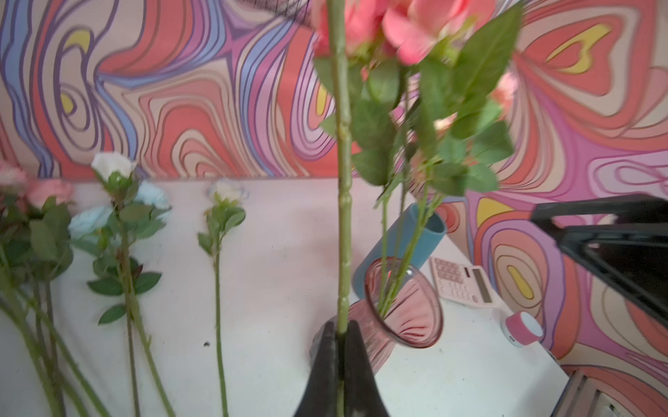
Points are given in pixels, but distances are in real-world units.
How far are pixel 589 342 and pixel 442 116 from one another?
744 millimetres

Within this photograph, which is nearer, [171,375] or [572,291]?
[171,375]

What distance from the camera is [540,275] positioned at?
63.7 cm

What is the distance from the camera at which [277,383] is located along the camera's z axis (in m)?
0.342

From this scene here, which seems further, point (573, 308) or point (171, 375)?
point (573, 308)

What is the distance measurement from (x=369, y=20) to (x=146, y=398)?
454 mm

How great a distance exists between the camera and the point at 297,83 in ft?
1.868

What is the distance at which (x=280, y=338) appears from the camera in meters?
0.385

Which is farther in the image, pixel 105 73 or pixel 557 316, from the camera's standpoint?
pixel 557 316

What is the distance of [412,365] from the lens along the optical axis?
0.434 metres

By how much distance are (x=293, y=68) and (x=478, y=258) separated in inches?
30.18

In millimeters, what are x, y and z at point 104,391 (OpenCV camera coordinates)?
(-274, 207, 276)

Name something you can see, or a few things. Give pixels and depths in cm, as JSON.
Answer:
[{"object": "pink tape roll", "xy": [524, 328], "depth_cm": 53.8}]

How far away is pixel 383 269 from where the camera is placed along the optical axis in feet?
0.935

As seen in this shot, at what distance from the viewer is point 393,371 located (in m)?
0.414

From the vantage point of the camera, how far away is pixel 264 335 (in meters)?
0.379

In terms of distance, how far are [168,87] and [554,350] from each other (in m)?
1.091

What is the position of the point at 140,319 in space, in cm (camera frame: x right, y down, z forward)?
(-27.7, 15.2, 33.0)
